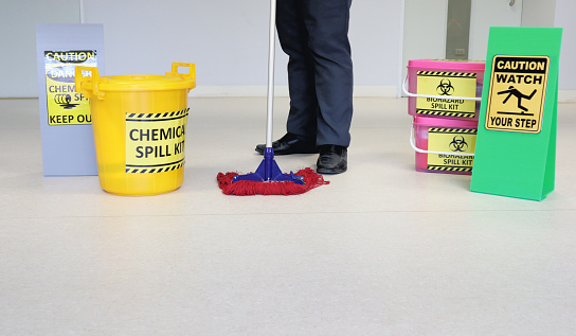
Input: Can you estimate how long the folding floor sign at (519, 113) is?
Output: about 0.64 m
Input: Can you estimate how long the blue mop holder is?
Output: about 0.27 m
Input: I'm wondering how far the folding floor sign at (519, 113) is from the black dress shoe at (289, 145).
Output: about 1.21 m
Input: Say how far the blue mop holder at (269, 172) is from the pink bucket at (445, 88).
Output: about 0.83 m
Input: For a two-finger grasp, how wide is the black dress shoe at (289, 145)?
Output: about 0.09 m
